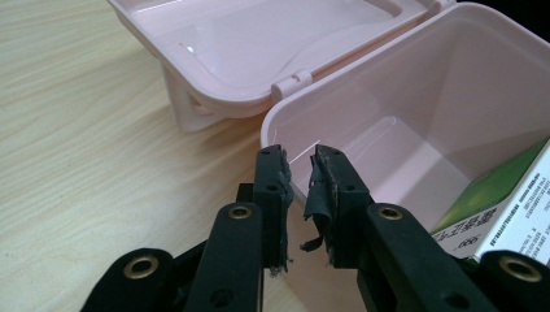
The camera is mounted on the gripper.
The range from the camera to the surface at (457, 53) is 0.228 m.
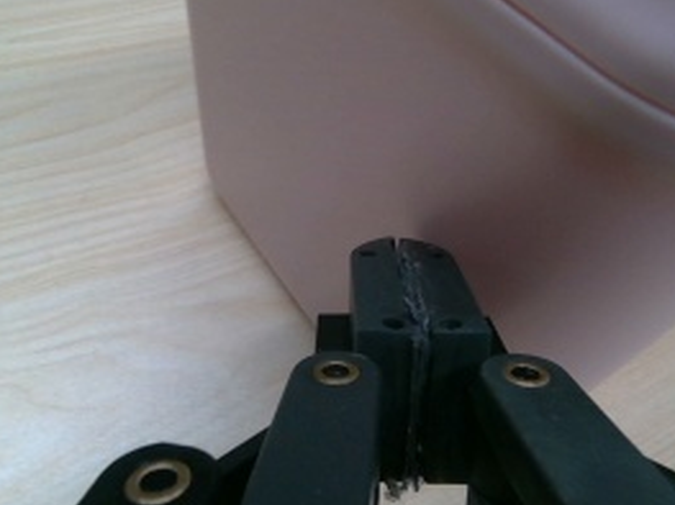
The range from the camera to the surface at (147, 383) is 0.166 m.
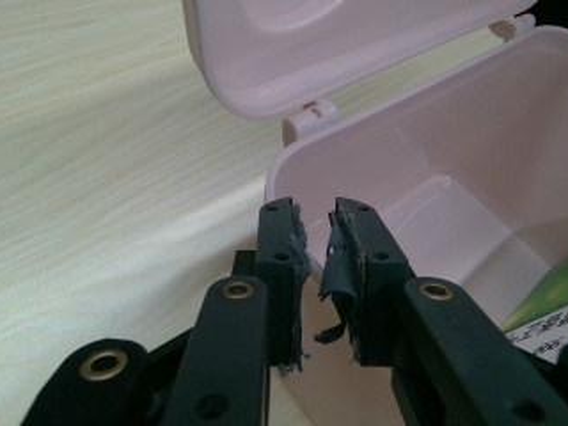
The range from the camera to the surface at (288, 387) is 0.205 m.
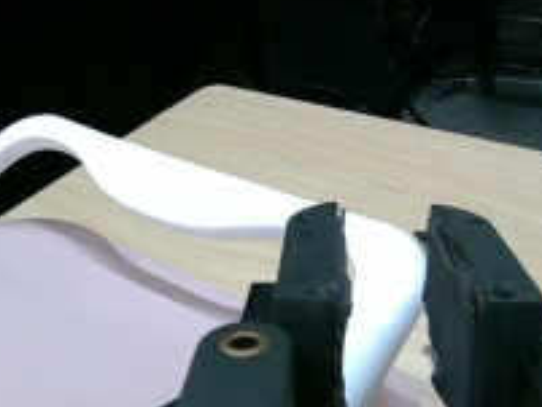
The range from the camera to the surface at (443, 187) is 0.526 m.
